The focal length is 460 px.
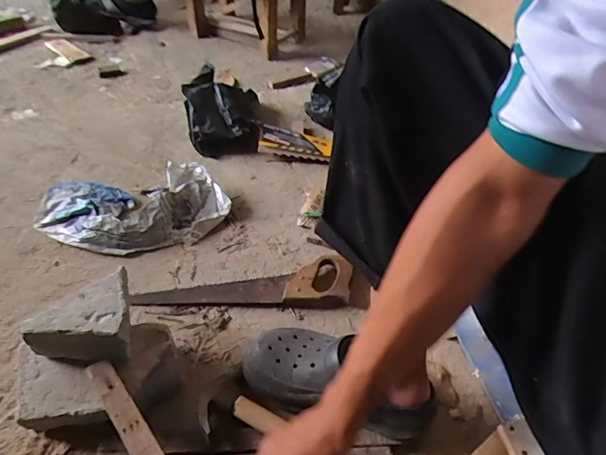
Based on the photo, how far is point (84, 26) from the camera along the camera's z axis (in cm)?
141.4

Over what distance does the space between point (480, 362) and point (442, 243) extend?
0.440 meters

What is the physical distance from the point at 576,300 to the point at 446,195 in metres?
0.147

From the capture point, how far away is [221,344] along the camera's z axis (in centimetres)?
73.7

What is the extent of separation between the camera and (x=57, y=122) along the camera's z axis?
1082 millimetres

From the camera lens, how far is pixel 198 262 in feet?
2.736

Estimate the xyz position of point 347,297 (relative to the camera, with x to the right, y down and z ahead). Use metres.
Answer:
(0.076, 0.120, 0.780)

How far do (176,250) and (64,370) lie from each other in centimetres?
29.6

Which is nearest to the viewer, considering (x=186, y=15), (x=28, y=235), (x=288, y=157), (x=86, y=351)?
(x=86, y=351)

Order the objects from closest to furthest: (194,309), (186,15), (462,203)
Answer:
(462,203)
(194,309)
(186,15)

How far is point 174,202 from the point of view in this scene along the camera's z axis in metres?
0.895

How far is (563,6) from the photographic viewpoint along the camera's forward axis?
0.266 m

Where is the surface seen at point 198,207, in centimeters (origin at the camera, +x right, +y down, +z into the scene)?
(-20.8, -3.9, 91.3)

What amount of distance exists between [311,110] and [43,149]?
0.623 metres

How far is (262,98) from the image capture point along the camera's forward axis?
1248mm

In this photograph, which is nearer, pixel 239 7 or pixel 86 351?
pixel 86 351

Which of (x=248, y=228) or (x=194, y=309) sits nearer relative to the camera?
(x=194, y=309)

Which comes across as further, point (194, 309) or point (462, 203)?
point (194, 309)

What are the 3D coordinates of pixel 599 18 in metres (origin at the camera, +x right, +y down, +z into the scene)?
(0.164, -0.116, 0.253)

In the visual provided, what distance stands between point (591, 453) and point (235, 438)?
428 millimetres

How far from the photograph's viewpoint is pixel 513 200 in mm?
326

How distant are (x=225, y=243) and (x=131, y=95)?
643 mm

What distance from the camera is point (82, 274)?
2.667ft
